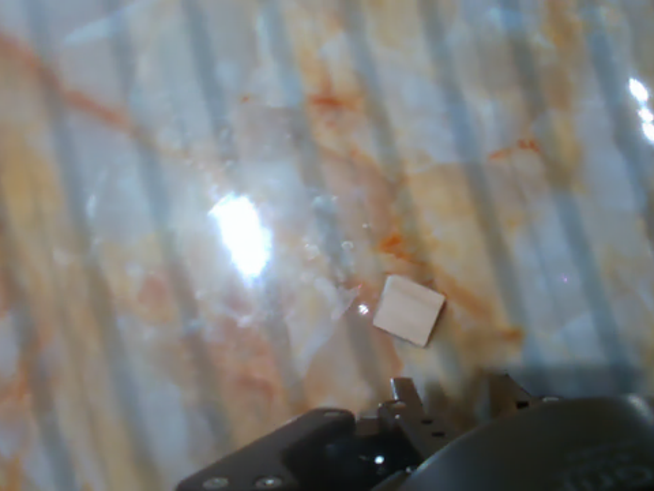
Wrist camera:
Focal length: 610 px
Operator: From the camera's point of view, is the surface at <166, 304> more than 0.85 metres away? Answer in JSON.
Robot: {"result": false}
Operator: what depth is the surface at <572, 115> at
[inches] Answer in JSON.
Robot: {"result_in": 14.1}
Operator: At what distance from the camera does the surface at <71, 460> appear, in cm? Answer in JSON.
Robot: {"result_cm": 35.1}
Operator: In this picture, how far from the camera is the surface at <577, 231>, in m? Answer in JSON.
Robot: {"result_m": 0.352}
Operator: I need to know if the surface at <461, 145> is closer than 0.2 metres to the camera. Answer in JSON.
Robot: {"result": false}
